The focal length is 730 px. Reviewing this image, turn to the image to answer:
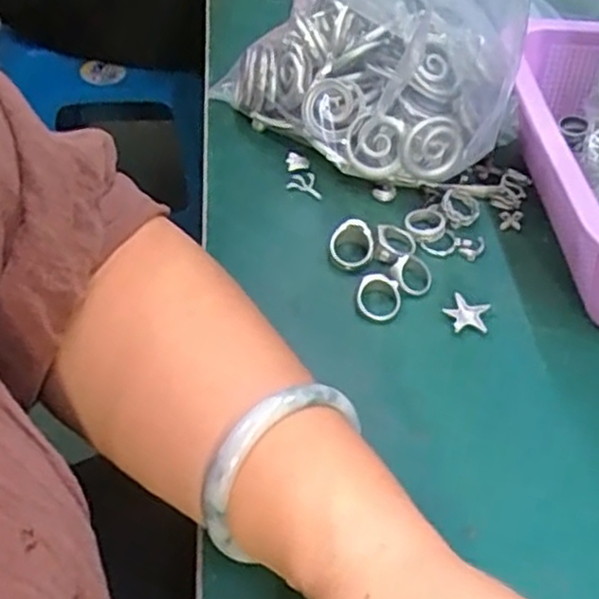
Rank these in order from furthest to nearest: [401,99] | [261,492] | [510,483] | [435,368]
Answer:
[401,99], [435,368], [510,483], [261,492]

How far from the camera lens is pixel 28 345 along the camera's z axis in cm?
28.3

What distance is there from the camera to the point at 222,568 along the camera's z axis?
0.291m

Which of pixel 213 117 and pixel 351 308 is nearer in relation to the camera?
pixel 351 308

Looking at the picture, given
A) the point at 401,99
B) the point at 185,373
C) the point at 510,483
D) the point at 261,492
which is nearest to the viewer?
the point at 261,492

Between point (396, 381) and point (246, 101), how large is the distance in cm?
21.8

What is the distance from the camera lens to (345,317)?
37.6cm

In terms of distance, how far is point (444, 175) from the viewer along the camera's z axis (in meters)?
0.423

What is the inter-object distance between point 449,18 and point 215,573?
1.037 feet

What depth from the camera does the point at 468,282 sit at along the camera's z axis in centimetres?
39.6

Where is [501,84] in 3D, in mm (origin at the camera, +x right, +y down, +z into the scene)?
(110, -117, 384)

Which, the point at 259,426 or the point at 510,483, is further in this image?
the point at 510,483

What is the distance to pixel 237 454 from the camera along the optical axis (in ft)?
0.836

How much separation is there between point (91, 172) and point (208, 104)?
205 millimetres

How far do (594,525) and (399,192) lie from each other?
0.213m

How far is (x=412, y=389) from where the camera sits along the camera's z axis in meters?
0.350

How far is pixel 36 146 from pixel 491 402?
229 millimetres

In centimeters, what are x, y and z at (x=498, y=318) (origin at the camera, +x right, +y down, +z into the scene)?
(10.5, 1.0, 38.2)

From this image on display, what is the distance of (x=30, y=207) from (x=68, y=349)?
60mm

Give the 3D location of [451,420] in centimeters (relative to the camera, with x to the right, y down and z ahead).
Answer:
(7.1, 5.6, 34.2)

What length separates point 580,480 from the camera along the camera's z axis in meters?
0.327

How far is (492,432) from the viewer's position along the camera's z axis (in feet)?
1.116

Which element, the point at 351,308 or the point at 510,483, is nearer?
the point at 510,483
